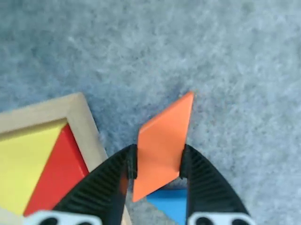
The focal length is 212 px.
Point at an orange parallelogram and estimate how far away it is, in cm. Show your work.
Location: (164, 141)
Edges: (138, 142), (182, 150)
Size in the image = √((182 − 138)² + (150 − 142)²) = 45 px
Physical size ≈ 2.4 cm
Distance = focal length × physical size ÷ size in the image = 212 × 2.4 ÷ 45 = 11.3 cm
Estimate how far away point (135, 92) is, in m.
0.112
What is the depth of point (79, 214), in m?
0.075
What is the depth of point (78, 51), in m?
0.106
